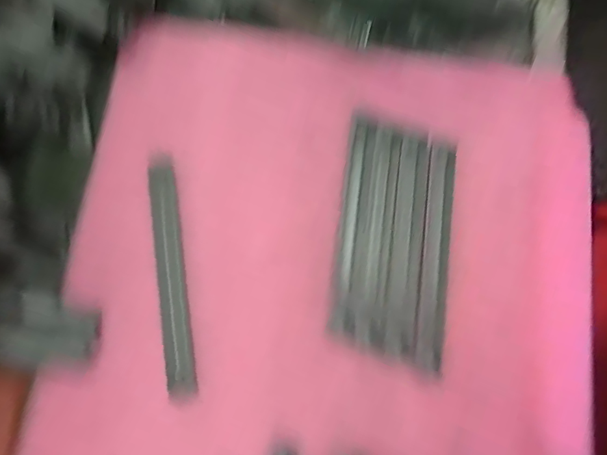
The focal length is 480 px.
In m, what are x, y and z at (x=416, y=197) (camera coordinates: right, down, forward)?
(0.073, -0.019, 0.311)

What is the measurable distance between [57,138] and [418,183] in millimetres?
233

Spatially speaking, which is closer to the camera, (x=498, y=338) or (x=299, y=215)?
(x=498, y=338)

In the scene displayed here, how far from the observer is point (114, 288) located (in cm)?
29.8

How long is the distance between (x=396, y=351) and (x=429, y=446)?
2.07 inches

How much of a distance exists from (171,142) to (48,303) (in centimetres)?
12.2

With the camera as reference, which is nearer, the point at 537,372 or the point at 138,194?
the point at 537,372

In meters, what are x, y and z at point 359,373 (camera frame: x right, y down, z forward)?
(0.034, 0.088, 0.289)

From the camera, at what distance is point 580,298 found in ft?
0.932

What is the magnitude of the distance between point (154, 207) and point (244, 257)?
0.213 ft

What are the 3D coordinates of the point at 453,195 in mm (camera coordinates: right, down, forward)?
(96, -20, 307)

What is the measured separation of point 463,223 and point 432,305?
5.6cm

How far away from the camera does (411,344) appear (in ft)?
0.933

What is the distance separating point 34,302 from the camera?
274 millimetres

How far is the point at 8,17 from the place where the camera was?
0.942 feet

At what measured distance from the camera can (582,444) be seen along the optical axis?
0.838 feet

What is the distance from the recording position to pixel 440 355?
0.942 ft

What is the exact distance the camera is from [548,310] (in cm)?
28.7

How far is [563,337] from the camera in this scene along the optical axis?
11.05 inches

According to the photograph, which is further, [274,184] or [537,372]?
[274,184]

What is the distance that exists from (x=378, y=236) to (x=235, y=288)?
9.7cm
